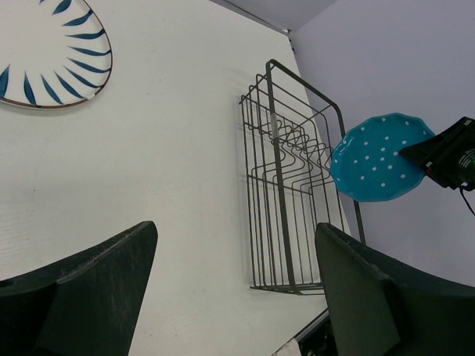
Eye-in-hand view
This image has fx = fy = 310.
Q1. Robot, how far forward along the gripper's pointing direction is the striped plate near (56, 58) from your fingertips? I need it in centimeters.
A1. Something like 28.0cm.

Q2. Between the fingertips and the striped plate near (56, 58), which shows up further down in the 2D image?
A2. The fingertips are further down in the 2D image.

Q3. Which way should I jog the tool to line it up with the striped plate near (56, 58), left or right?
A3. Easy: left.

